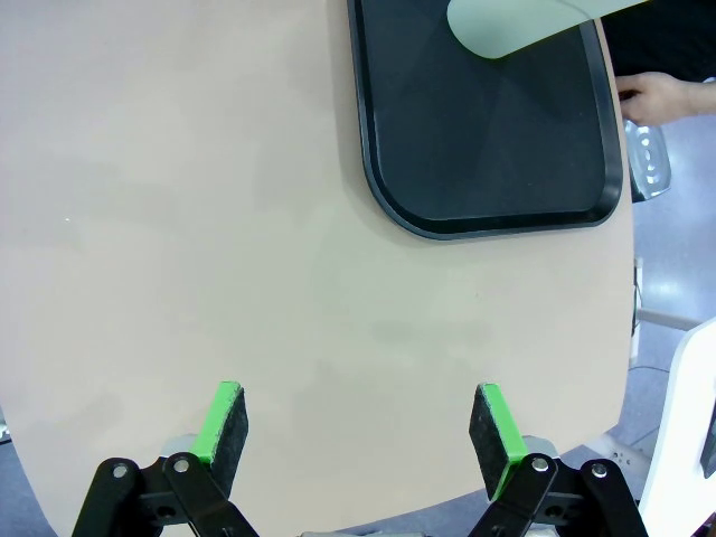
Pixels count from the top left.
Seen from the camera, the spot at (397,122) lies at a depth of 0.280 m.
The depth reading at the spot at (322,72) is 0.266 m.
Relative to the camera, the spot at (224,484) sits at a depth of 0.095 m.
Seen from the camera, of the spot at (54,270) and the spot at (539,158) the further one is the spot at (539,158).
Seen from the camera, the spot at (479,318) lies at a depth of 0.320 m.
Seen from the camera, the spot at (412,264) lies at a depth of 0.299 m.
